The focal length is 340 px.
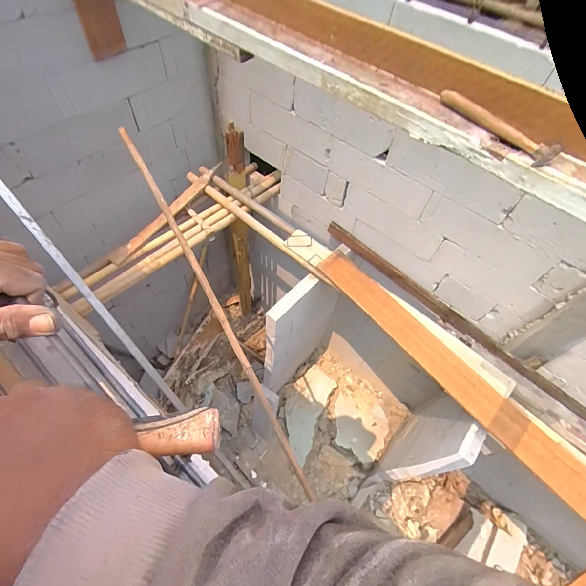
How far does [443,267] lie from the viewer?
1.918m

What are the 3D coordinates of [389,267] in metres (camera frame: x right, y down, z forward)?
(0.594, -0.154, 2.082)

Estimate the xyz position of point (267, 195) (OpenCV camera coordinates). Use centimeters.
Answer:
(-18.3, -71.2, 247.0)

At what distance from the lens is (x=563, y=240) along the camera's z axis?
4.600 feet

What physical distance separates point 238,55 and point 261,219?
118.0 cm

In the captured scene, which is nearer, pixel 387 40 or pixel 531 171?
pixel 531 171

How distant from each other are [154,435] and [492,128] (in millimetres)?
955

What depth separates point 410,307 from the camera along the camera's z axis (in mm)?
2088

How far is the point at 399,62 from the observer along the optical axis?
92.4cm

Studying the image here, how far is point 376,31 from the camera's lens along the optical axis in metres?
0.909

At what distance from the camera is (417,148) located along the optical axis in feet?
5.261

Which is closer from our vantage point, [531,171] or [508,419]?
[531,171]

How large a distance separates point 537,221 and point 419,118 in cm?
91.6

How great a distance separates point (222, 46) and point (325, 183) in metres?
1.034

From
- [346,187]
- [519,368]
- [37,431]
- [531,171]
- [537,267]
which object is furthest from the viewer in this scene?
[346,187]

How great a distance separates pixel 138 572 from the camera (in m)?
0.124

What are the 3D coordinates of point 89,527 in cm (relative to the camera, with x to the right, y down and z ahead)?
(-8.1, 9.3, 13.6)

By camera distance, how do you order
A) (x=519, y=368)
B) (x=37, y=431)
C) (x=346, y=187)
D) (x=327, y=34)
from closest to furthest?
(x=37, y=431)
(x=327, y=34)
(x=519, y=368)
(x=346, y=187)

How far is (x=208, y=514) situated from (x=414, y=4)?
1752mm

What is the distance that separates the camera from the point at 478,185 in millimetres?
1516

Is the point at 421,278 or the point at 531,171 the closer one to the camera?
the point at 531,171

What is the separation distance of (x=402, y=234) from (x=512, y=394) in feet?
3.256

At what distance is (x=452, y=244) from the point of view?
5.879ft
